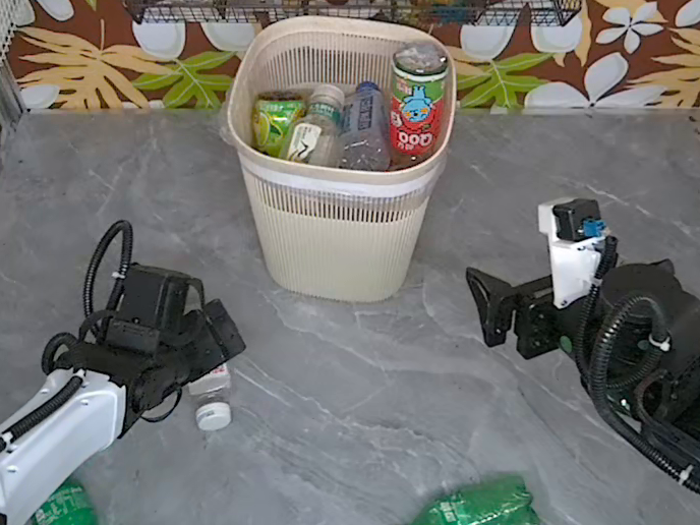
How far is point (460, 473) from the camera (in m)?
0.869
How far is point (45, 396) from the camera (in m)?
0.576
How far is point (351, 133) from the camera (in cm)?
86.9
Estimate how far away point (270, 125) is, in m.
0.891
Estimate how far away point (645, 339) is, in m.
0.545
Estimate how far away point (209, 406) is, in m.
0.880
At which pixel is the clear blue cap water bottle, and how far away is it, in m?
(363, 139), 0.847 m
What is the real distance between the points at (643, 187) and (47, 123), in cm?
96.0
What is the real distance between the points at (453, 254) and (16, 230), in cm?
63.3
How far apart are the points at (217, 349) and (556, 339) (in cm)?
35.9
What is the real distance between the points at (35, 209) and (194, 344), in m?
0.445
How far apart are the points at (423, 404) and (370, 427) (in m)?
0.073
